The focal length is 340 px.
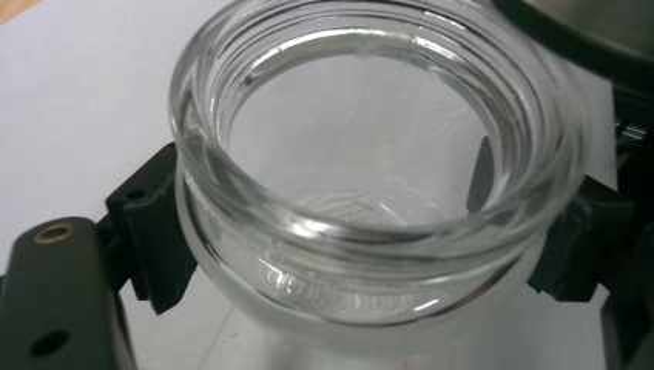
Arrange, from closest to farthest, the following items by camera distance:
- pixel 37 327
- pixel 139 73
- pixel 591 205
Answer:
pixel 37 327 < pixel 591 205 < pixel 139 73

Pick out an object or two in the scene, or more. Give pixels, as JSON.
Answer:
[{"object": "clear glass jar", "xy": [370, 191]}]

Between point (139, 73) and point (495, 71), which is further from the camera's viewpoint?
point (139, 73)

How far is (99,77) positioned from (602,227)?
12.53 inches

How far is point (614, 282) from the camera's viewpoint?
7.0 centimetres

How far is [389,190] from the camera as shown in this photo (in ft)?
0.707

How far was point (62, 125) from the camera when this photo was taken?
0.768 feet

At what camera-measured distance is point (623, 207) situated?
7.0cm

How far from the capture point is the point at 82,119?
0.780 feet

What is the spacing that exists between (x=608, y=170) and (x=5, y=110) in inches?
17.19

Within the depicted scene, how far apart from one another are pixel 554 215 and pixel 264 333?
14.5 cm

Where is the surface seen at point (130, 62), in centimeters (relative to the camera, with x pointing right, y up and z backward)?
(-16.1, 10.1, -27.2)

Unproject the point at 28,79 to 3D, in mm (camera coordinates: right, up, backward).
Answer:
(-229, 81, -255)

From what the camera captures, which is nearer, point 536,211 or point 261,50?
point 536,211

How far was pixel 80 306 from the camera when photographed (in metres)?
0.052

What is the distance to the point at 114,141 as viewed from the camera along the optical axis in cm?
23.0

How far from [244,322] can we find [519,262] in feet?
0.459

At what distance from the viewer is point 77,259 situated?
61 mm
